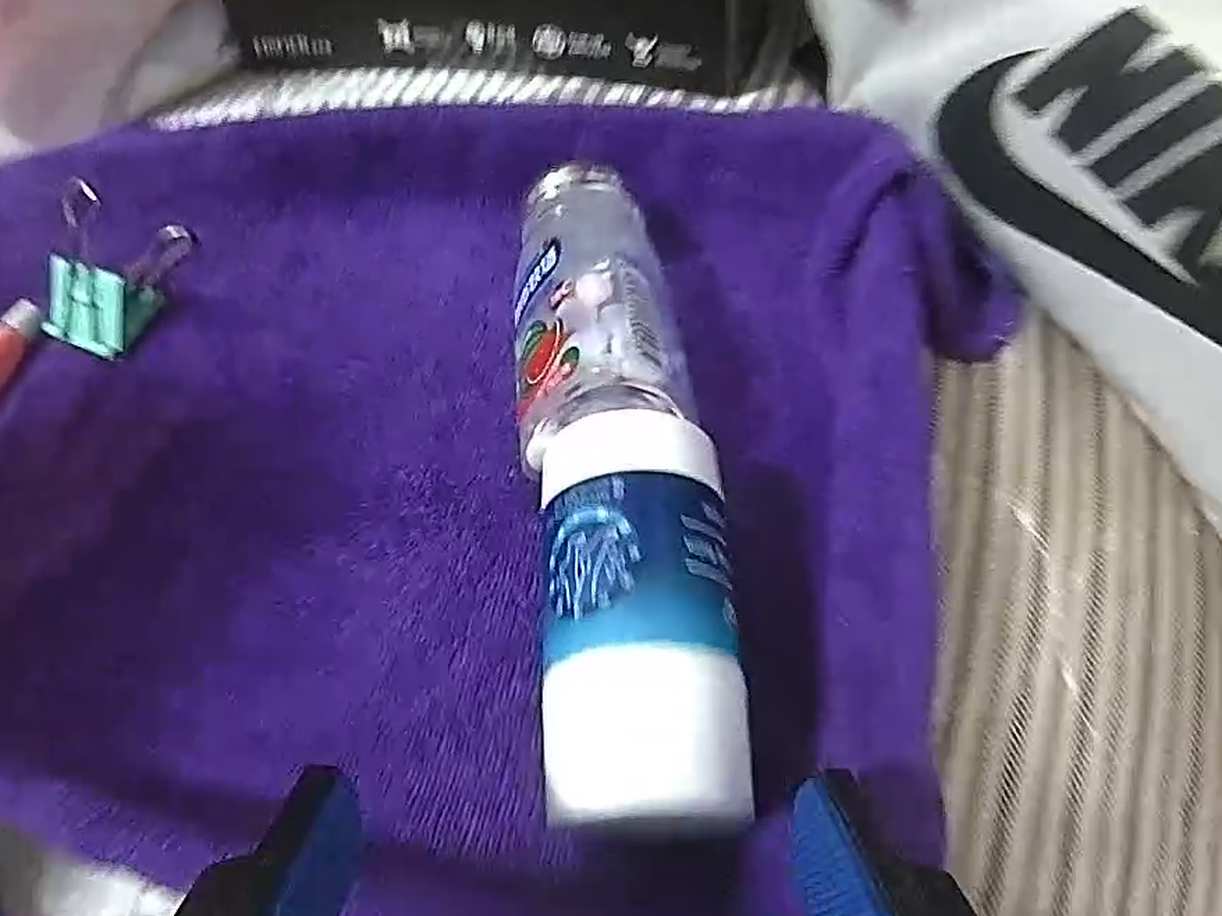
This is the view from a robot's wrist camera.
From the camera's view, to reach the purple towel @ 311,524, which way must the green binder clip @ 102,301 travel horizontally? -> right
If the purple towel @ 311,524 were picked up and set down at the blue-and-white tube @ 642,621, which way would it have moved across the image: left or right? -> right
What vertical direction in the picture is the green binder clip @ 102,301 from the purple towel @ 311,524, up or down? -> up
